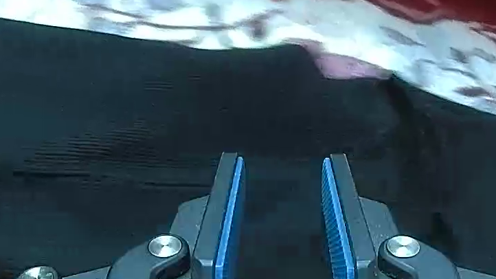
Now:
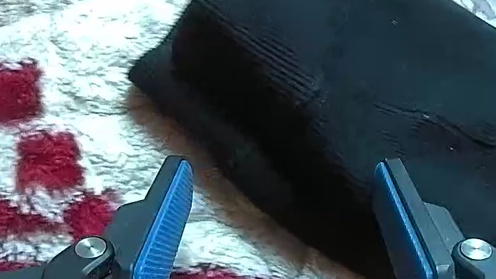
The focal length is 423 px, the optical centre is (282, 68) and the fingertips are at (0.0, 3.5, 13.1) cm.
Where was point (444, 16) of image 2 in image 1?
[31, 49]
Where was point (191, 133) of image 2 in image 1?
out of view
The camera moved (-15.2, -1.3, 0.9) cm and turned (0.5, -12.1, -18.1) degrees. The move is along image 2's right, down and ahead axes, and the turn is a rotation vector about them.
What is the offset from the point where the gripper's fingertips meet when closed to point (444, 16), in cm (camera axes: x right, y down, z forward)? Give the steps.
Match in image 1: (31, 49)
Lens distortion: too large to triangulate
Depth by eye ≈ 18.4 cm
Right of the camera ≈ 7.5 cm
Down from the camera ≈ -2.4 cm
From the fingertips = (right, down, depth) - fingertips = (7.5, -2.4, 18.4) - (0.0, 3.5, 13.1) = (7.5, -5.9, 5.3) cm
Would the fingertips close on that exact spot? no
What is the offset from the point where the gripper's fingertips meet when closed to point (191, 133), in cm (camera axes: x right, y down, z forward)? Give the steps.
Match in image 1: out of view, so can't triangulate
Depth by eye ≈ 14.0 cm
Right of the camera = (x - centre x) · depth / focal length = (191 - 282) · 14.0 / 423 = -3.0 cm
Down from the camera = (y - centre y) · depth / focal length = (133 - 68) · 14.0 / 423 = 2.2 cm
From the fingertips = (right, down, depth) - fingertips = (-3.0, 2.2, 14.0) - (0.0, 3.5, 13.1) = (-3.0, -1.3, 0.9) cm
Would the fingertips close on that exact spot? maybe
